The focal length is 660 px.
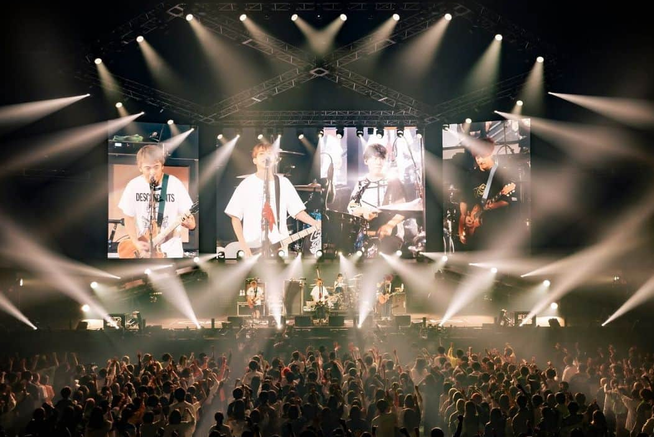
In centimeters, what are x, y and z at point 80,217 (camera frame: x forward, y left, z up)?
(2028, 760, 3)

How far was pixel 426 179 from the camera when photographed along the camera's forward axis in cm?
2216

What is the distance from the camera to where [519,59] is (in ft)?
65.1

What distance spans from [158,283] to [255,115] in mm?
6254

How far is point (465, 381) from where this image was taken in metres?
9.33

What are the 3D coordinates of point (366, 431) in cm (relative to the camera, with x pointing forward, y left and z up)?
(694, -42, -224)

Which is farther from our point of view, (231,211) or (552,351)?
(231,211)

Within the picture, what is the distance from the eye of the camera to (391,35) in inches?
656

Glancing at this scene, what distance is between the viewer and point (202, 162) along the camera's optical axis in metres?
21.7

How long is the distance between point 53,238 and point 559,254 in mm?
15277

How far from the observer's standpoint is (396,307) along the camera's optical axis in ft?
70.4

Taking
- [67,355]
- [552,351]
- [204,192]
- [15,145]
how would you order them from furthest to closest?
1. [204,192]
2. [15,145]
3. [552,351]
4. [67,355]

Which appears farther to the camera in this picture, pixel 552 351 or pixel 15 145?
pixel 15 145

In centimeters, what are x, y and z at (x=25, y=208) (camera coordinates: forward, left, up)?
(1895, 869, 28)

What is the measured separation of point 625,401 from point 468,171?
14.1 m

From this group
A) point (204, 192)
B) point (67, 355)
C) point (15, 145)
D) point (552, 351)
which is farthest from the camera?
point (204, 192)

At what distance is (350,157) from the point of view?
21.8 metres

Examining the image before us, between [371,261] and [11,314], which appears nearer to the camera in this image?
[11,314]

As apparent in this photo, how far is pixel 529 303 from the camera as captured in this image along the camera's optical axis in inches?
787

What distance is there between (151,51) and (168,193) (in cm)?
441

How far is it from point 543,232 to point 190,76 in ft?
39.5

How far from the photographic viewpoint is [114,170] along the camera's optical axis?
2058 cm

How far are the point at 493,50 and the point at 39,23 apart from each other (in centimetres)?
1284
